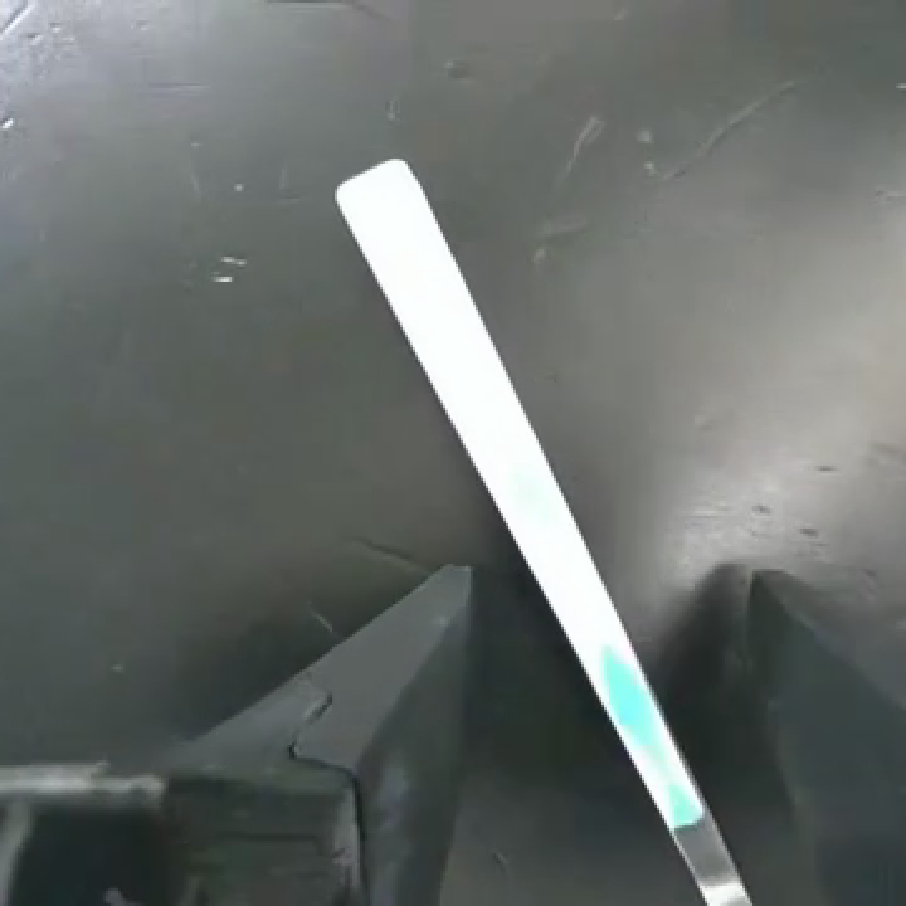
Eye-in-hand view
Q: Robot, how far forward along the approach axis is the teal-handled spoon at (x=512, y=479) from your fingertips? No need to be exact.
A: Roughly 0.01 m.
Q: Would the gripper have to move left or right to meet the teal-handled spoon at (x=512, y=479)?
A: Left, that's it.
